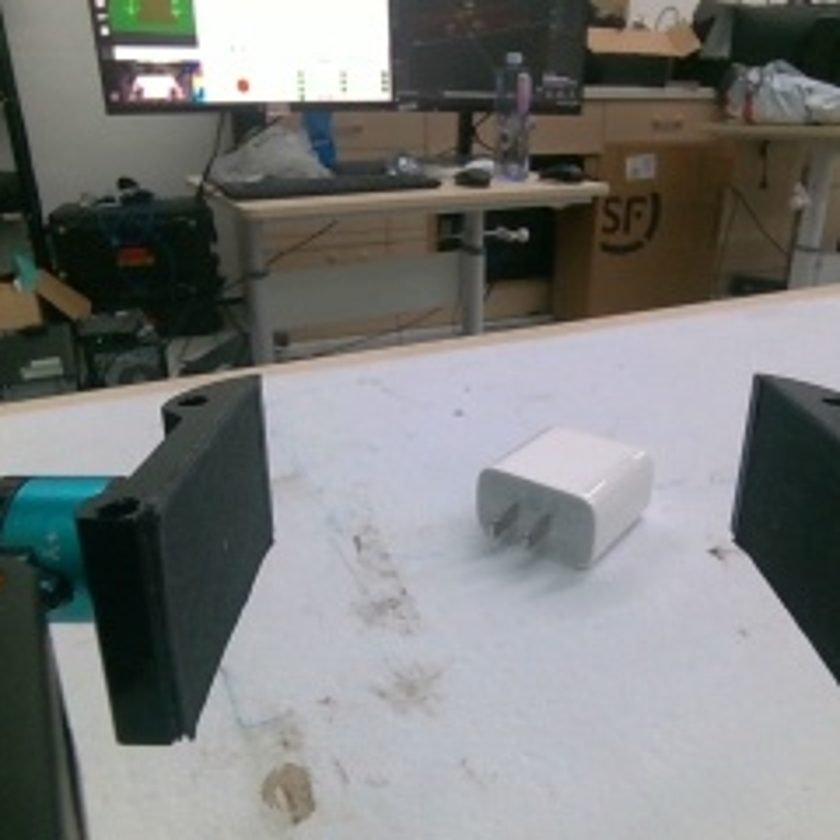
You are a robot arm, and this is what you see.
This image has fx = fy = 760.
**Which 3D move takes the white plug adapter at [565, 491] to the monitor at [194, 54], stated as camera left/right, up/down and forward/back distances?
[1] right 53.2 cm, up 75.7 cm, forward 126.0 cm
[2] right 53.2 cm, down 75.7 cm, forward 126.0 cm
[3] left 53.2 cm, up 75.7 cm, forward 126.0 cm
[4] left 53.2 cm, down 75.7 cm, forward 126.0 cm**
[3] left 53.2 cm, up 75.7 cm, forward 126.0 cm

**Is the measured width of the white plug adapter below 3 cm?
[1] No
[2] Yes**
[1] No

